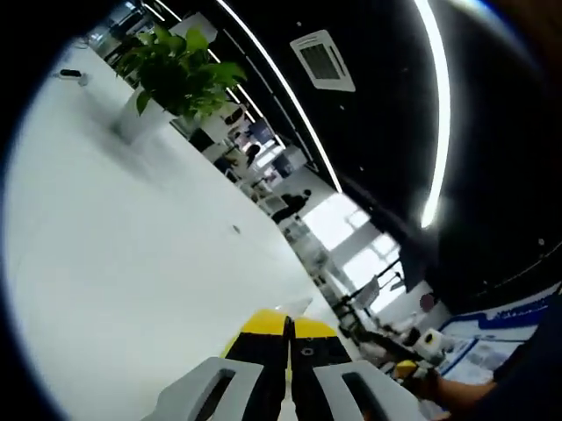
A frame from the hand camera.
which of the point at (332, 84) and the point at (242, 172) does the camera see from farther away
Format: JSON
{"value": "point at (242, 172)"}

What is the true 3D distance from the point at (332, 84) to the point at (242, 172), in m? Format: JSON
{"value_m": 1.95}

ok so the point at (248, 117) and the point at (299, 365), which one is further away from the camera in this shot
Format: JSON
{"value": "point at (248, 117)"}

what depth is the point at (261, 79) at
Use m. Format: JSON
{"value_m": 3.94}

